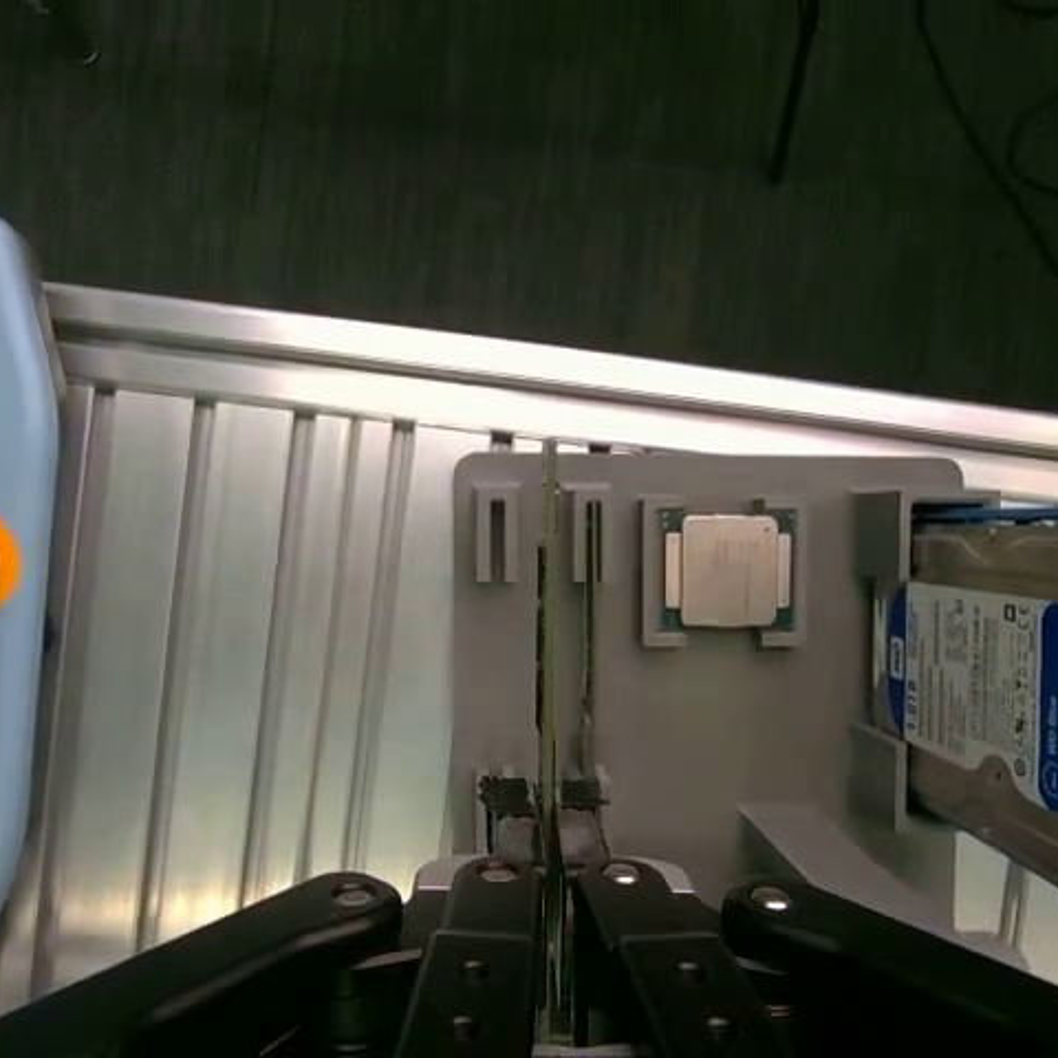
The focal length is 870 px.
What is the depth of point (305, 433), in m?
0.349
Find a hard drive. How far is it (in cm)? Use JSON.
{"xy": [1043, 684], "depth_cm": 24.4}
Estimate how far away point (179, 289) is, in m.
1.156
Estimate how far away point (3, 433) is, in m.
0.299
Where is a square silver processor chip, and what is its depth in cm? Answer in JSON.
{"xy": [730, 560], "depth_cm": 33.3}
